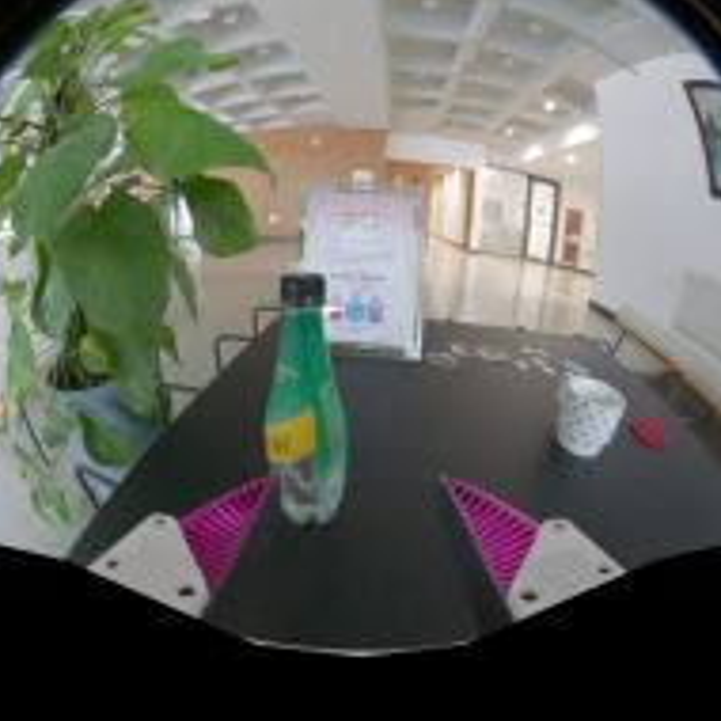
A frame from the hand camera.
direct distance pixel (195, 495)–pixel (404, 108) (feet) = 23.1
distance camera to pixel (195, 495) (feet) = 0.9
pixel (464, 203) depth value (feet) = 23.7
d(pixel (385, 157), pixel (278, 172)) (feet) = 8.3
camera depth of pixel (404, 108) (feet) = 16.6
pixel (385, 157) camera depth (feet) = 21.5
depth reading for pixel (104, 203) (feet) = 1.0
